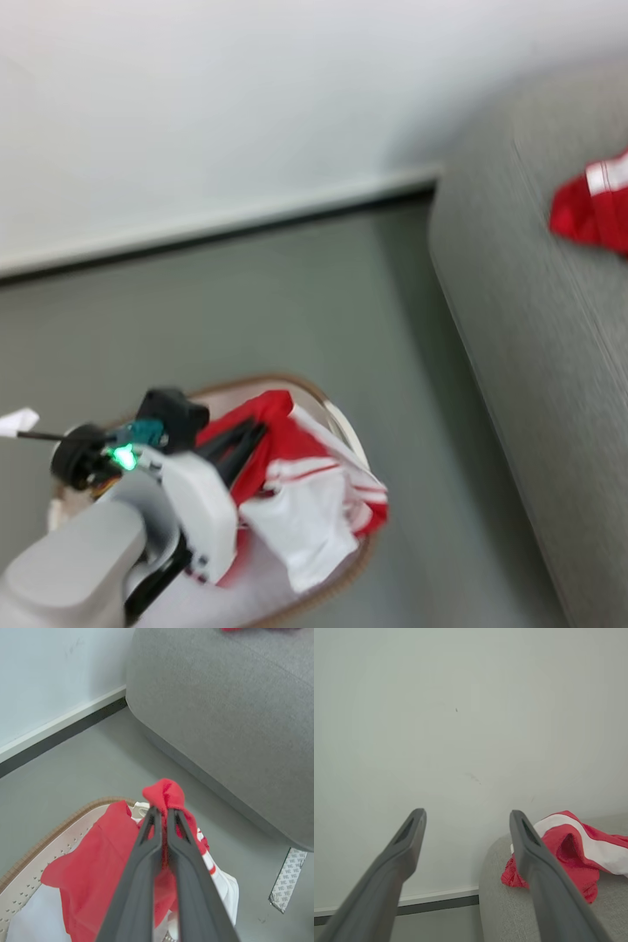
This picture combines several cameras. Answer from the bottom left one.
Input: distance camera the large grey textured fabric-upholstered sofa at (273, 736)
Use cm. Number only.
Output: 32.6
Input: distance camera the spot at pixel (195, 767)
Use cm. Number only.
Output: 47.5
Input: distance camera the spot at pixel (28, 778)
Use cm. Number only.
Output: 52.3
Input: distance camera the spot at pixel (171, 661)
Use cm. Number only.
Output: 37.7
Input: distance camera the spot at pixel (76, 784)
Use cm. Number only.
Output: 53.6
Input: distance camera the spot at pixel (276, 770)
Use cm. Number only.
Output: 34.5
